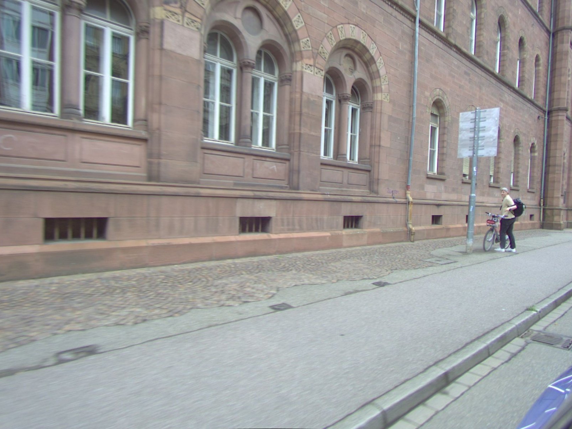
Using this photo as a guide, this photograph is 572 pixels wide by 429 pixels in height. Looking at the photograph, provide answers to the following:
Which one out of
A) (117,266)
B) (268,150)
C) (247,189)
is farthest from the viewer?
(268,150)

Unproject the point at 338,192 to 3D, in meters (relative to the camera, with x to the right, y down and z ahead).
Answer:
(1.41, -0.59, 9.69)

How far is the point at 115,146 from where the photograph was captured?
603 cm

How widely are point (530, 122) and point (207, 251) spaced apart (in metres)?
21.7

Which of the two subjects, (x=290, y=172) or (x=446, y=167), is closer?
(x=290, y=172)

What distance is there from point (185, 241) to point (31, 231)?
2.37 meters

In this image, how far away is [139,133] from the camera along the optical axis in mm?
6240

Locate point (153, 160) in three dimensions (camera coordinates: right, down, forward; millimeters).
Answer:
(-2392, -940, 6340)

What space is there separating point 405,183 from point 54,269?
10317mm

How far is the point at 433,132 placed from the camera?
14432 mm

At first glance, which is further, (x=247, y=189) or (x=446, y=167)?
(x=446, y=167)

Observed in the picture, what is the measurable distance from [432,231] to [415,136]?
336 cm

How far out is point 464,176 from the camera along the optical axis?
1601 centimetres

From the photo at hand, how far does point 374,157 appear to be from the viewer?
11017 mm

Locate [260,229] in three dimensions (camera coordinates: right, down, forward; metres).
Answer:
(-0.60, 0.34, 8.15)

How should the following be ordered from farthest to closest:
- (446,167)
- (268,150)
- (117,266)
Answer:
(446,167) > (268,150) > (117,266)

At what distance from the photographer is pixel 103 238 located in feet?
19.1

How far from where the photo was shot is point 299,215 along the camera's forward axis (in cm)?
861

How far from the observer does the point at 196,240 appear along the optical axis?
6.72 m

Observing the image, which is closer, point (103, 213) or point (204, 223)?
point (103, 213)

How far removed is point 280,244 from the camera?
812cm

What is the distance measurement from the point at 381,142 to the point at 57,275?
914 cm

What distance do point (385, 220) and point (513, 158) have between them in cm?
1244
